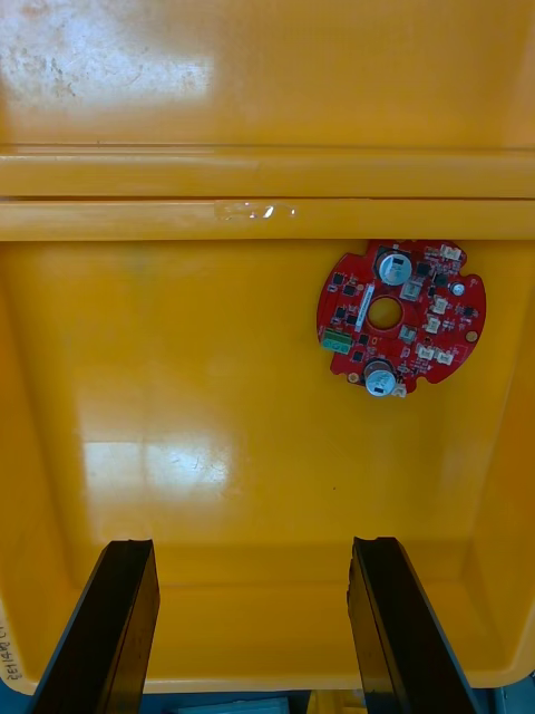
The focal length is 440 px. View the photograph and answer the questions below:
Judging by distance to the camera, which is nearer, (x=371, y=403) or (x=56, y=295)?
(x=56, y=295)

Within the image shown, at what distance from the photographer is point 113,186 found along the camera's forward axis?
164 millimetres

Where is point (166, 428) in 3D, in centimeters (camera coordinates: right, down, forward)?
(-5.8, 5.3, 28.0)

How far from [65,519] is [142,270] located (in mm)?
192

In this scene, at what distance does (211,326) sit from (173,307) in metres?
0.02

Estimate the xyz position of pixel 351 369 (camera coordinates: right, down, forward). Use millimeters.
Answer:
(56, 14, 258)

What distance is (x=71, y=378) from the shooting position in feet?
0.87

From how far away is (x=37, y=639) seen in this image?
0.955ft

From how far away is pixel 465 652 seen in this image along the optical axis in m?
0.29

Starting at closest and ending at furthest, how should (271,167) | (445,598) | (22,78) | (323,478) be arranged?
(271,167) < (22,78) < (323,478) < (445,598)

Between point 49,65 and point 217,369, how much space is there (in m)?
0.17

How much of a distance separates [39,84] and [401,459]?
0.971 ft

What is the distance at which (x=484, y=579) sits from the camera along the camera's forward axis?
1.008ft

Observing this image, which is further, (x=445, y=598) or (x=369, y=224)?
(x=445, y=598)

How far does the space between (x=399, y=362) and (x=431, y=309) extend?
3.5 centimetres

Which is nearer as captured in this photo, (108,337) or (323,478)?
(108,337)

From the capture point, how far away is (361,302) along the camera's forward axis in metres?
0.24

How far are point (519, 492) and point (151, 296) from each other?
25.1 cm

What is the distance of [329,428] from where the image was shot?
0.924 ft

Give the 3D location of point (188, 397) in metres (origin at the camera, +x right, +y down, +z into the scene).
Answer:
(-0.042, 0.032, 0.271)

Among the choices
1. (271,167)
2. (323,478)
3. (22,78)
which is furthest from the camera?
(323,478)

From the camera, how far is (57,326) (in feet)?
0.83

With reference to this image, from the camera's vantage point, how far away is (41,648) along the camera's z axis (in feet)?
0.96
